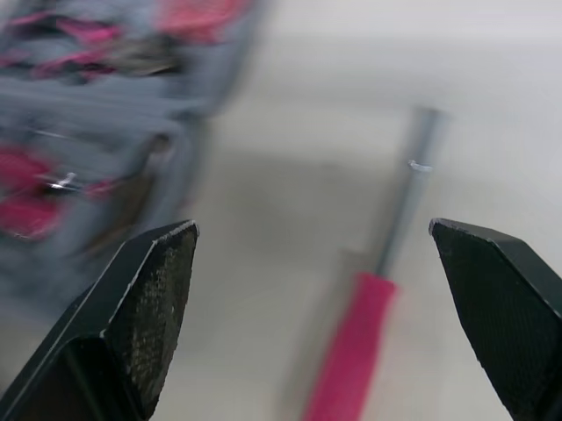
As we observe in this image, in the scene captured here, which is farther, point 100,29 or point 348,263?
point 100,29

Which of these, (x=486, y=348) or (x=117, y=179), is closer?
(x=486, y=348)

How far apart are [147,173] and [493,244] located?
151 mm

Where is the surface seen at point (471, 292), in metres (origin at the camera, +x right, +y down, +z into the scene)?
(0.045, 0.020, 0.079)

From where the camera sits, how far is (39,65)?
0.222 m

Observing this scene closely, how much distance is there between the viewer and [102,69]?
20.6cm

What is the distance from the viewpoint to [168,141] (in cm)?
17.4

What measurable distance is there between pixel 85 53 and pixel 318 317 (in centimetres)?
21.2

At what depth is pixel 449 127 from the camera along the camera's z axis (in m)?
0.157

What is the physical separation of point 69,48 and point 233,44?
11.4 cm

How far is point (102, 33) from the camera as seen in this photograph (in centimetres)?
21.5

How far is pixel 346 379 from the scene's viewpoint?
0.130 m

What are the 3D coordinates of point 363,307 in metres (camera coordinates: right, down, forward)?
(0.034, 0.040, 0.137)

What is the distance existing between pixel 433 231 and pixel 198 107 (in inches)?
5.40

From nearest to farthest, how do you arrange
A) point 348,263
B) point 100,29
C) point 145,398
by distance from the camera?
1. point 145,398
2. point 348,263
3. point 100,29

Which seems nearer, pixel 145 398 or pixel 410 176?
pixel 145 398

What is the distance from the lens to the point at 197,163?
18.5 cm

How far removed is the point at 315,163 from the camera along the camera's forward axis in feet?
0.548

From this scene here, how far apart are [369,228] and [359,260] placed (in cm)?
1.5

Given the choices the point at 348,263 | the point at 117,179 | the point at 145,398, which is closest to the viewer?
the point at 145,398

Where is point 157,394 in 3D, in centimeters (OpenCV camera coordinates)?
(-2.5, 3.7, 6.8)

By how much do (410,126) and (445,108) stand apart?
1.9cm

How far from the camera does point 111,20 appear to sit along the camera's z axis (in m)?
0.220
